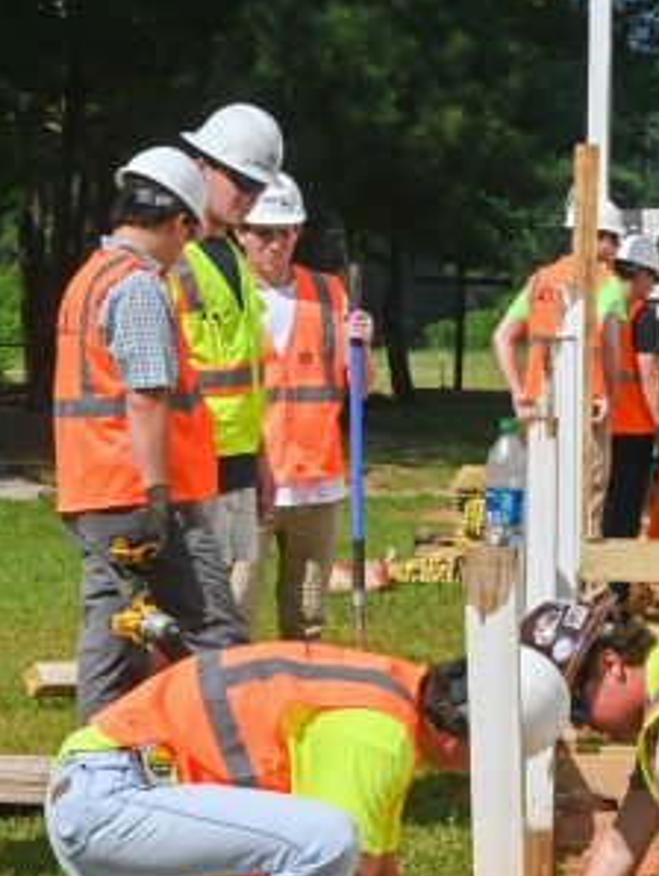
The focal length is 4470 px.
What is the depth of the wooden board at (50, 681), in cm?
1916.8
